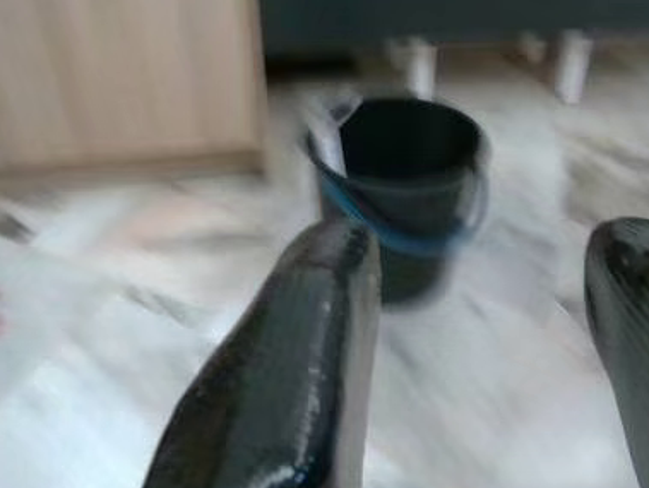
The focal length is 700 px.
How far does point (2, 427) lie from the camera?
3.352 ft

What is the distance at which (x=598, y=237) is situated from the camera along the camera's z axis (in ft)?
0.32

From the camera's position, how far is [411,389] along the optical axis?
104.3 cm

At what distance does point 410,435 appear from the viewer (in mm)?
981

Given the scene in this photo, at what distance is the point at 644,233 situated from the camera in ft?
0.28

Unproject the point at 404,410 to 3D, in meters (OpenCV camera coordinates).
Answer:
(0.120, 0.246, 1.014)

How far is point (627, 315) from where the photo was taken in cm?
8.0

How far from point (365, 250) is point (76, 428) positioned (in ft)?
3.36

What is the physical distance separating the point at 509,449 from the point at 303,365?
97.4cm

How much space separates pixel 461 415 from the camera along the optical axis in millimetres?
1004

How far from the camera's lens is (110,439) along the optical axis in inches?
39.18

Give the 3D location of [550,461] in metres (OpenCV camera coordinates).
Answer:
(0.318, 0.307, 0.940)

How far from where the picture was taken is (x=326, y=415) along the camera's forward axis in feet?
0.20

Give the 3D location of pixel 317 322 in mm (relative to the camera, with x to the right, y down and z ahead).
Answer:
(-1, 8, 67)
